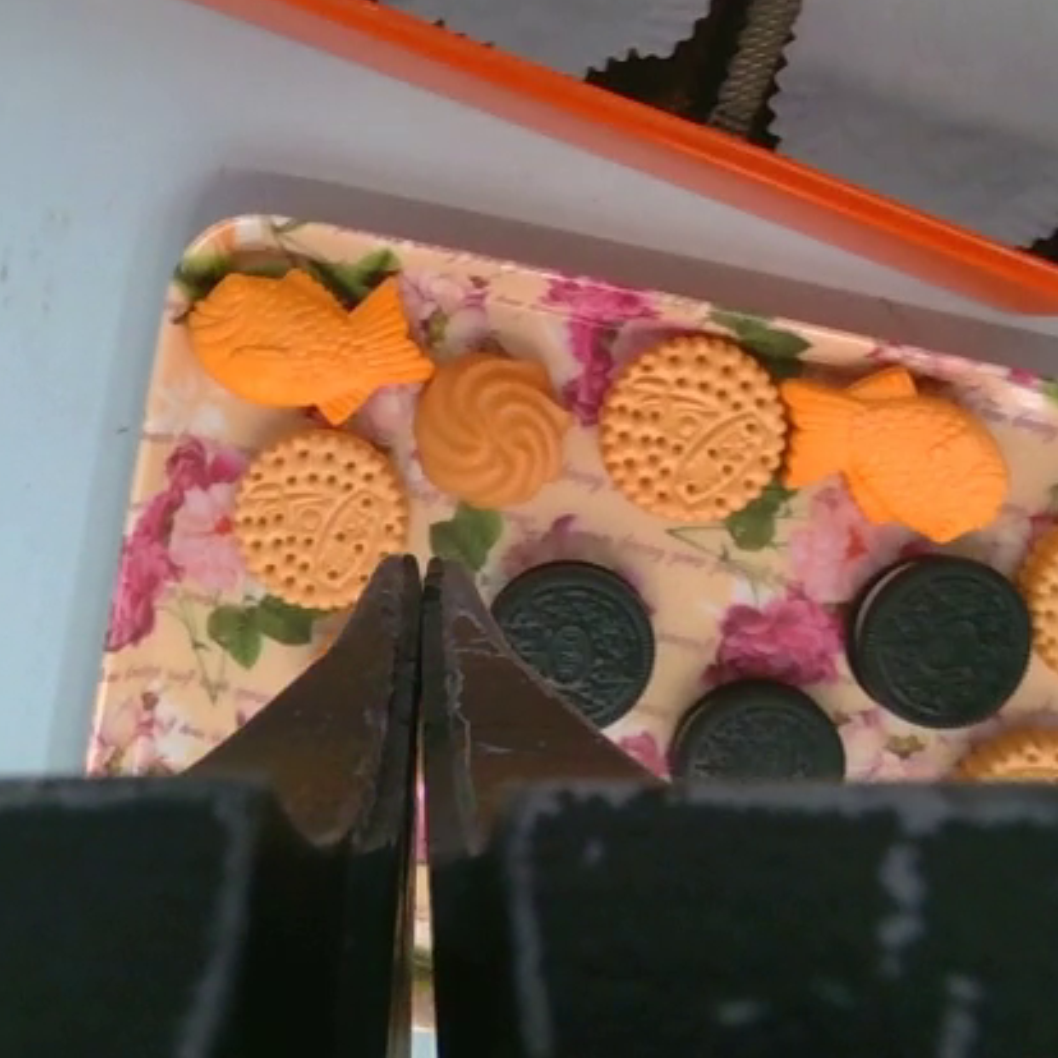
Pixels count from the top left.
How wide is the orange cookie at <688, 410>, so I know how far to open the claw? I need it in mm. Leave out the unit. Answer: 47
Please give distance of the black cookie at <568, 609> from the orange cookie at <688, 410>. I need it in mm. Leave out the unit. Answer: 62
what's the real distance the paper cup at <967, 60> to the fish-shaped cookie at <297, 353>
I need it in mm. Leave out the unit. Answer: 182
Can you tell how far the paper cup at <967, 60> is from the camera? I need it in mm. Leave out the unit. Answer: 268
